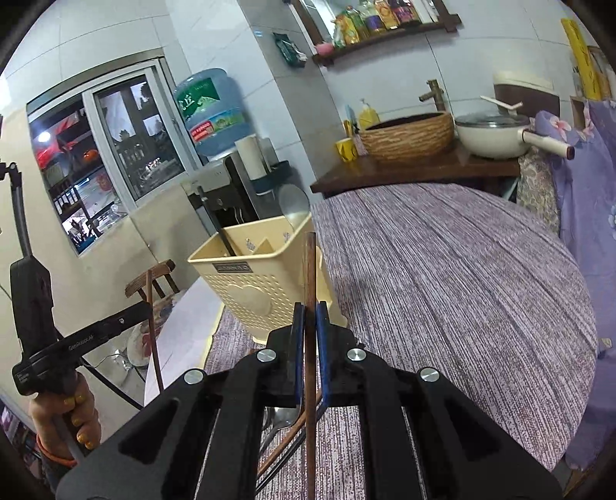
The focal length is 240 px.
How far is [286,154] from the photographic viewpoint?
97.3 cm

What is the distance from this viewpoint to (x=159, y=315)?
0.690 meters

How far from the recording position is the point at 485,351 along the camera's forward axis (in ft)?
0.567

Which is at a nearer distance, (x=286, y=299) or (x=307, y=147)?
(x=286, y=299)

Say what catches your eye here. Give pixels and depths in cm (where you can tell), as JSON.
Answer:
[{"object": "purple striped cloth", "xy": [443, 269], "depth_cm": 29.4}, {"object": "metal spoon", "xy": [281, 417], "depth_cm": 19.4}, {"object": "white pan", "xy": [493, 133], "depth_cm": 44.7}, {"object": "black chopstick", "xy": [216, 221]}, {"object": "cream perforated utensil holder", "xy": [262, 277], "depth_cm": 20.3}]

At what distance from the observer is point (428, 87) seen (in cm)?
78.1

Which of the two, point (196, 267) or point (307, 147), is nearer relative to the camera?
point (196, 267)

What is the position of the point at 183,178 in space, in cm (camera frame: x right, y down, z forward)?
(-61.6, -34.3, 101.0)

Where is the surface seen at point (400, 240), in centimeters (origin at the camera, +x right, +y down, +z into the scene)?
(16.0, -1.4, 39.2)

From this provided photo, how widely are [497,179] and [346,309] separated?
0.649 meters

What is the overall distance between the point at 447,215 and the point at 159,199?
1.072m

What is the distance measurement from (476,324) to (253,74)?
1.084 meters

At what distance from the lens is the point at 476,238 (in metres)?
0.311

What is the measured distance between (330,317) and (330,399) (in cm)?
19.4

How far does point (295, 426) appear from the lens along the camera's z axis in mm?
186

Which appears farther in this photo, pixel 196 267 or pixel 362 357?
pixel 196 267

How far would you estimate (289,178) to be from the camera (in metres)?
1.047

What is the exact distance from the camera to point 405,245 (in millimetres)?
376
